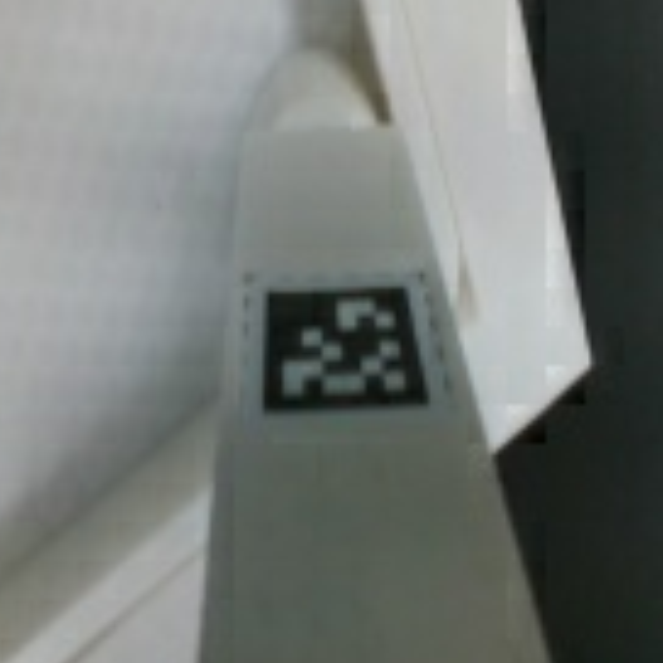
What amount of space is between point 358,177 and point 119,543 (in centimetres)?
8.7

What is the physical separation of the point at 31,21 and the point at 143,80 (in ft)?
0.084

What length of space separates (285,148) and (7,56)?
3.14 inches

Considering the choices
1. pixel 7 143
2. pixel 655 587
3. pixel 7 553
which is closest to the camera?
pixel 7 143

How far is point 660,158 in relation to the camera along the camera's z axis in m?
0.199

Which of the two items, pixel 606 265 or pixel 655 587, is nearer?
pixel 606 265

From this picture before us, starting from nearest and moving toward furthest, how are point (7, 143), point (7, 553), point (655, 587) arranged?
point (7, 143) → point (7, 553) → point (655, 587)

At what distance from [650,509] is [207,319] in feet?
0.428

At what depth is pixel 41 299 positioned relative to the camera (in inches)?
7.40

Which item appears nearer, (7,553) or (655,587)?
(7,553)

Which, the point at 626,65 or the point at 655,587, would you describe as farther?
the point at 655,587

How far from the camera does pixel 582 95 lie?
0.193 meters

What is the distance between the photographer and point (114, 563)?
17.8 centimetres

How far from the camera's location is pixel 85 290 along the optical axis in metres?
0.189

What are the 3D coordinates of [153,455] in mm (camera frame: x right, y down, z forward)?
(-46, 18, 197)

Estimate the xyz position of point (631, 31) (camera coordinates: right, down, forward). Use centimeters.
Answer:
(7.3, -4.1, 19.1)

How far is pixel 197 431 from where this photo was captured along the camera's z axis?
0.629ft

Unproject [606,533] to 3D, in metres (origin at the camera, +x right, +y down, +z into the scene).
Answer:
(0.080, 0.033, 0.224)

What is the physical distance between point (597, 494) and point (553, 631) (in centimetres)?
2.7

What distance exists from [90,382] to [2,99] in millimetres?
43

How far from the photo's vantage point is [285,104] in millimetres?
169

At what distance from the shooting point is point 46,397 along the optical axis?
0.193 meters

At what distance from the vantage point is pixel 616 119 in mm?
195
